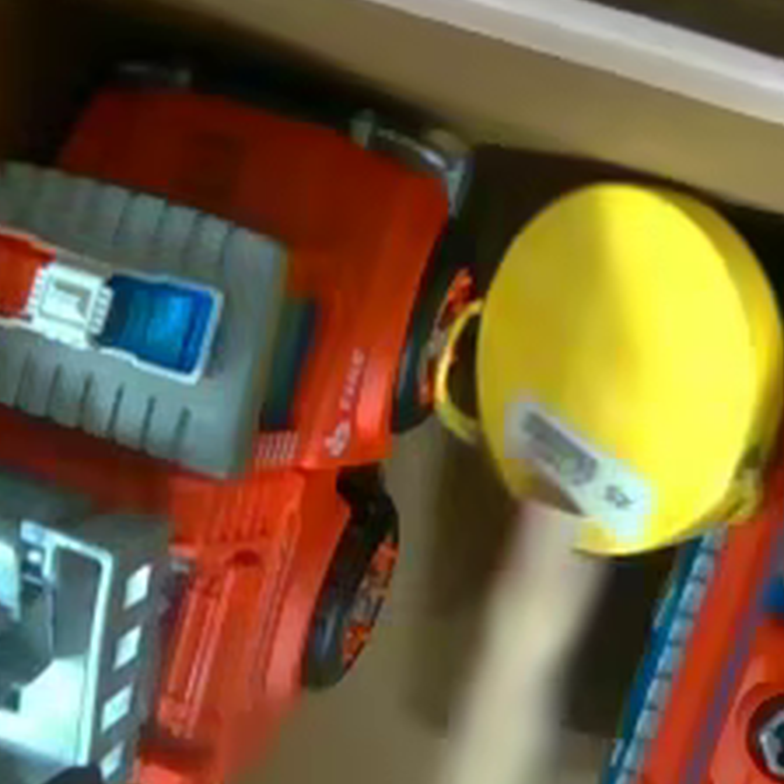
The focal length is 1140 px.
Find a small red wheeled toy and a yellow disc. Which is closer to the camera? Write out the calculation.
Small red wheeled toy: pixel (211, 278), depth: about 12.8 cm
Yellow disc: pixel (631, 327), depth: about 16.0 cm
Depths: 12.8 < 16.0
Answer: small red wheeled toy
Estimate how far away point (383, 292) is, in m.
0.15
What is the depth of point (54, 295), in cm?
12.8
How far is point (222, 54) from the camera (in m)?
0.16
